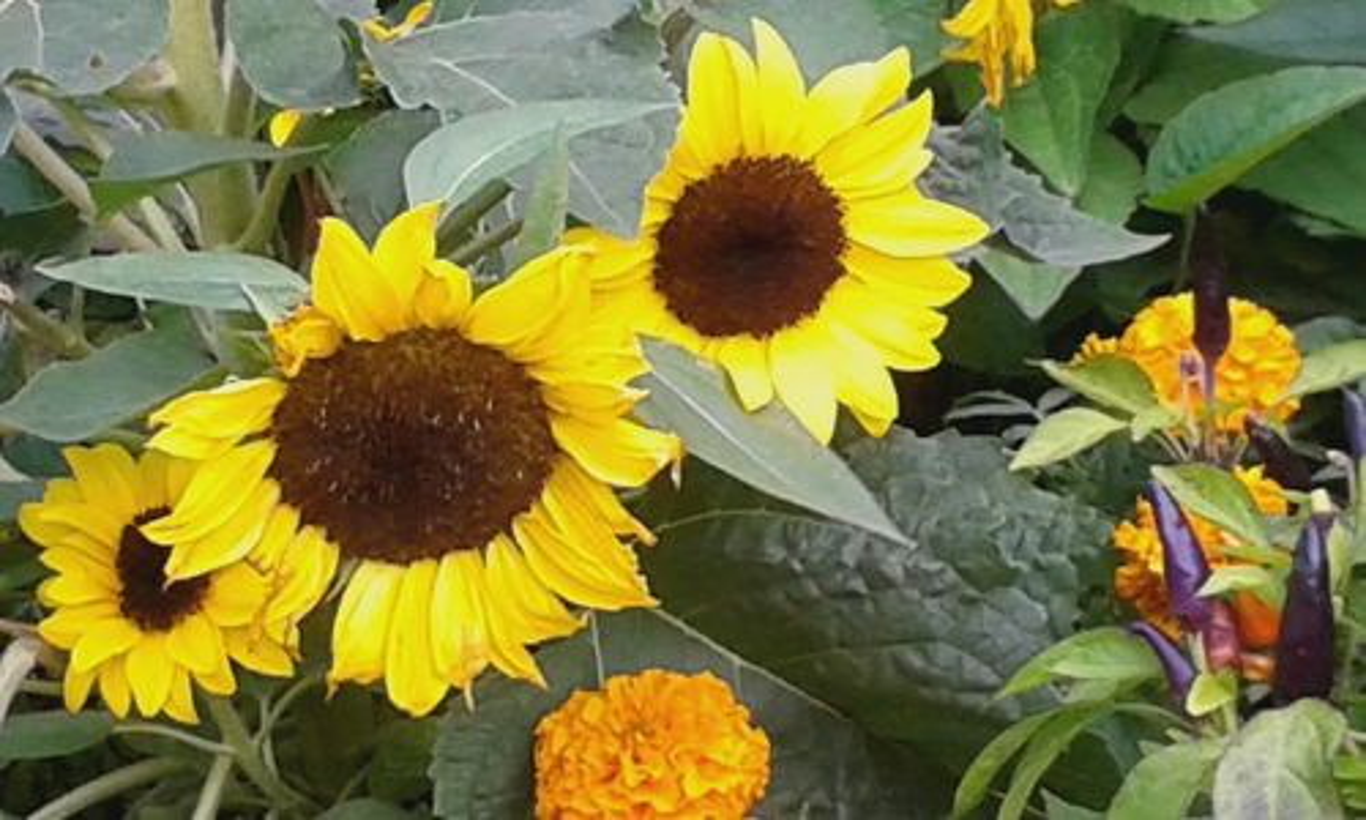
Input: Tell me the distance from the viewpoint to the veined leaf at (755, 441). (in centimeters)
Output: ~103.7 cm
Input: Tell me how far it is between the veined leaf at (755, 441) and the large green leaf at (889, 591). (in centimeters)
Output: ~15.8 cm
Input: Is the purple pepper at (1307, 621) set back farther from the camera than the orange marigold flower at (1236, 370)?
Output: No
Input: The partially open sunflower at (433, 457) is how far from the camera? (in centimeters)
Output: ~102.5 cm
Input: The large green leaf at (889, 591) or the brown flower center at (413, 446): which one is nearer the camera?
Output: The brown flower center
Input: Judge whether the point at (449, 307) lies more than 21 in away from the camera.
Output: Yes
